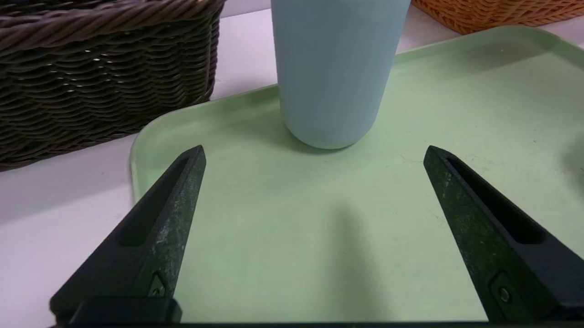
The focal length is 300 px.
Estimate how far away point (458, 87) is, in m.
0.252
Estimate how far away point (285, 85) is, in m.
0.176
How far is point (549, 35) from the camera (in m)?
0.275
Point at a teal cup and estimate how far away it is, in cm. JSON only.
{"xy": [335, 69], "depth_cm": 14.7}
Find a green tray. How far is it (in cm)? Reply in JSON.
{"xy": [479, 113], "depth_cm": 23.0}
